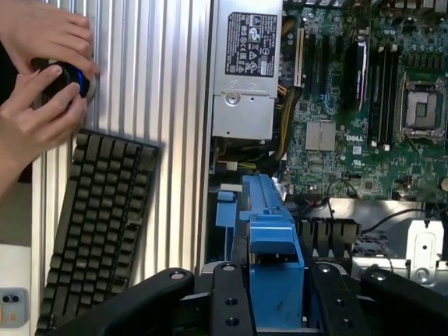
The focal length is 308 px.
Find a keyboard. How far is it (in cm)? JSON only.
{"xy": [99, 220], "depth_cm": 46.3}
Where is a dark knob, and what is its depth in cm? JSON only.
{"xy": [69, 78], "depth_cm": 43.6}
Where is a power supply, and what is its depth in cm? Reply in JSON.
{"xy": [245, 55], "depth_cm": 31.6}
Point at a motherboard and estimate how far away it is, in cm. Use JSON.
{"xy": [386, 111], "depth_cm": 45.9}
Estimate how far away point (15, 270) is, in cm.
61.4
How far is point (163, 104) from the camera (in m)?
0.489
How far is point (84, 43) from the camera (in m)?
0.440
